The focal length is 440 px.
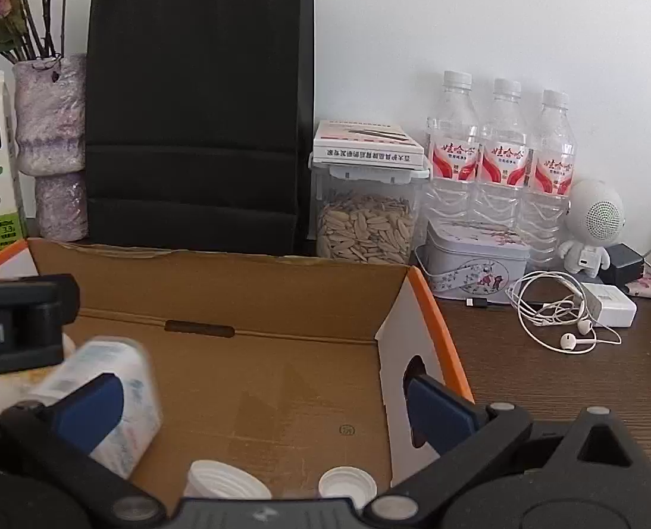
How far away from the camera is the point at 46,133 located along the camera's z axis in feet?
1.414

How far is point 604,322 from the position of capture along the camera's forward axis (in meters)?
0.397

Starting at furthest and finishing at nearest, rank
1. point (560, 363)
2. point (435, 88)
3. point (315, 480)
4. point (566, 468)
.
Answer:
point (435, 88)
point (560, 363)
point (315, 480)
point (566, 468)

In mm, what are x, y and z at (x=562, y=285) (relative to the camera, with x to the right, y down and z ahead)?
(275, 23, 459)

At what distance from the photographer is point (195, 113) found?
1.395ft

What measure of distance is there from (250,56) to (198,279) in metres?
0.227

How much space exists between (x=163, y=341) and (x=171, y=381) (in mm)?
48

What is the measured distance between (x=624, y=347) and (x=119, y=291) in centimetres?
48.2

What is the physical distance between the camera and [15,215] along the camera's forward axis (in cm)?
45.7

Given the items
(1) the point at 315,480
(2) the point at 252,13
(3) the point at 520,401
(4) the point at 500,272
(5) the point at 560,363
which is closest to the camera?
(1) the point at 315,480

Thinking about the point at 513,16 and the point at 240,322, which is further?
the point at 513,16

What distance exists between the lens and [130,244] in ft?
1.602

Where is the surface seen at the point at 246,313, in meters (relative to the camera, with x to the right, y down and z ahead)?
(-0.062, 0.038, 0.343)

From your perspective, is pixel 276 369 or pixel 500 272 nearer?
pixel 276 369

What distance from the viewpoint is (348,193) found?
43.6 cm

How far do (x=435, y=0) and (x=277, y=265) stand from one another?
379 mm

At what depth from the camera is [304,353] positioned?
335mm

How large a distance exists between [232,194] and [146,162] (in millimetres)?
106

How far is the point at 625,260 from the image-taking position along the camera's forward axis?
1.610ft

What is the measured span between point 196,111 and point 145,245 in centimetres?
16.9

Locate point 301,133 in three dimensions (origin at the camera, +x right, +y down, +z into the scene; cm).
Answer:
(-2.1, -13.0, 42.9)

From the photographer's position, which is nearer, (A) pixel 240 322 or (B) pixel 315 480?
(B) pixel 315 480

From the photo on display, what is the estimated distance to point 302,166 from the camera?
1.463ft
